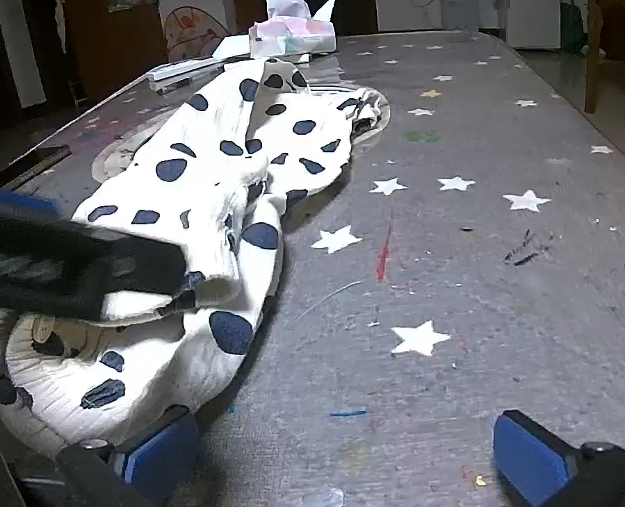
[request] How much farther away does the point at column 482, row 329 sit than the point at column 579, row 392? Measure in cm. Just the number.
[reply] 4.0
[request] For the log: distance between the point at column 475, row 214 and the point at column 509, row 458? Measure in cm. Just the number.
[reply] 20.9
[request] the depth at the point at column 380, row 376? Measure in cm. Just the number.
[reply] 19.8
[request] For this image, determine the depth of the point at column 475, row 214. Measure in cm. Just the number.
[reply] 30.0
